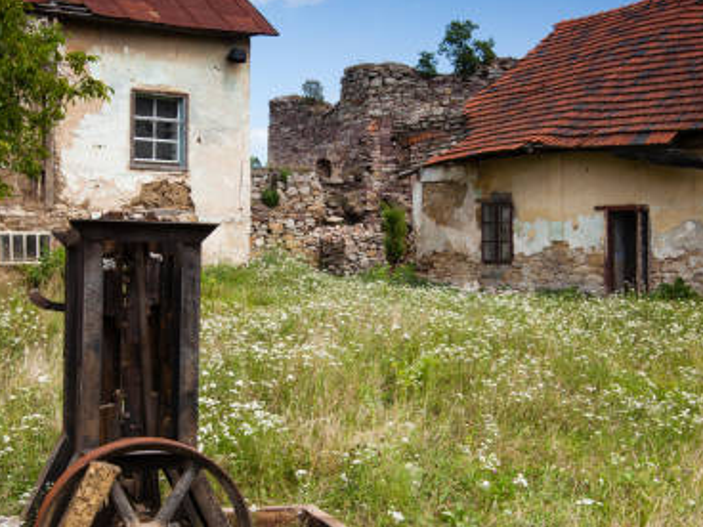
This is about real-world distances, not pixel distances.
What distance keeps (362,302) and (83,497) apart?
774 centimetres

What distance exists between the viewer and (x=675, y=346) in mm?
9086

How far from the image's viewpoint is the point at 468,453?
17.8ft

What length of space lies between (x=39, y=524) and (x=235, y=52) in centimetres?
1321

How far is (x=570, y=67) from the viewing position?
60.7 ft

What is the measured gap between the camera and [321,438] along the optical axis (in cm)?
555

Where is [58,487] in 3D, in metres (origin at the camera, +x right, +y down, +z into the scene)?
(-1.14, 0.87, 3.39)

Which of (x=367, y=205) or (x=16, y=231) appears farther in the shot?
(x=367, y=205)

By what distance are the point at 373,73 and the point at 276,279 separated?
9999 mm

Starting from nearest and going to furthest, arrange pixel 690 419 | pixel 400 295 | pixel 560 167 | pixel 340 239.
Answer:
1. pixel 690 419
2. pixel 400 295
3. pixel 560 167
4. pixel 340 239

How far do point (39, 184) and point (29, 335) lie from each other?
689 cm

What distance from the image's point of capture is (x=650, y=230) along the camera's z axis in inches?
604

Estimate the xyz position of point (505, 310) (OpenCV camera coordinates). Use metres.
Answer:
(1.98, 0.60, 11.32)

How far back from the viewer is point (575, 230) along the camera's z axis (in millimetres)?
16279

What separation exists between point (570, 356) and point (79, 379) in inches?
221

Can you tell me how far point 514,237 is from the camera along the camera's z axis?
17303mm

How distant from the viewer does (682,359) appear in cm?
868

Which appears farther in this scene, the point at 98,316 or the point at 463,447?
the point at 463,447

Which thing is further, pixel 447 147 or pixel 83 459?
pixel 447 147

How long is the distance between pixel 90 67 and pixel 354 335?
8619mm

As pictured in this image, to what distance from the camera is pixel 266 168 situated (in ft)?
63.0

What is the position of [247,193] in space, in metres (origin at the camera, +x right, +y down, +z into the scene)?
(-1.90, -1.27, 16.09)

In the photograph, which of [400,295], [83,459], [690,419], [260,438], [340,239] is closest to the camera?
[83,459]
